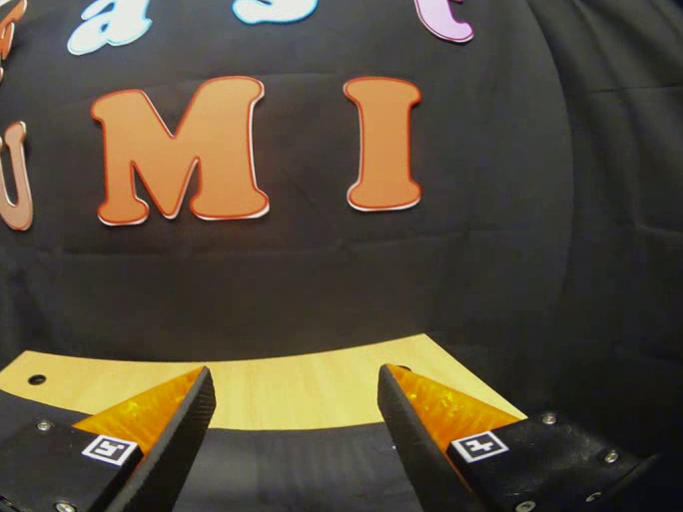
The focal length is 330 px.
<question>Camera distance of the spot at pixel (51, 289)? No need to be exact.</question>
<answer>I'd estimate 0.55m.</answer>
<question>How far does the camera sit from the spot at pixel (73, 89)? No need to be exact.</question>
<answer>It's about 0.42m away.</answer>
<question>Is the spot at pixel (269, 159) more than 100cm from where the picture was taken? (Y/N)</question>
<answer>N</answer>
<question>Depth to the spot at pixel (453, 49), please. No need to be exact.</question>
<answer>Its depth is about 0.61m.</answer>
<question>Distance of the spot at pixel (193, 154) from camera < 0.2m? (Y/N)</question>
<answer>N</answer>
